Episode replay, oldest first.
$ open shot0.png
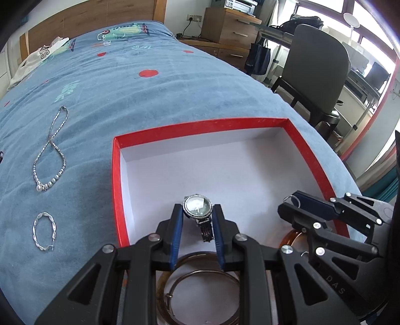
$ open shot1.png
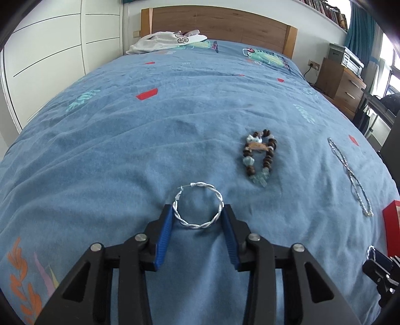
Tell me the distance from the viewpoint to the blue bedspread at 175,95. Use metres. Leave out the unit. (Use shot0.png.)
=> 0.223
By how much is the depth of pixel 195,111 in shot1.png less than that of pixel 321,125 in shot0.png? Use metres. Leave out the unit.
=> 0.723
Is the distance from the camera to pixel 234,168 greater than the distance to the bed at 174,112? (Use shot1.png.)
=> no
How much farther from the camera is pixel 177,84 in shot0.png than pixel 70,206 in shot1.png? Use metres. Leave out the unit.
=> 0.145
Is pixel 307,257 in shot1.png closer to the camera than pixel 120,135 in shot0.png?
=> yes
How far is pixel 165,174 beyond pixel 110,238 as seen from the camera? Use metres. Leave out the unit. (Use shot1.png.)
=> 0.043
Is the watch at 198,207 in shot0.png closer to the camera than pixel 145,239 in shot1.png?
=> no
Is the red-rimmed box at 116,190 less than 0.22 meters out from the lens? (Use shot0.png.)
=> yes
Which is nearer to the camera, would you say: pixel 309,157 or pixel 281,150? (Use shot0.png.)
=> pixel 309,157
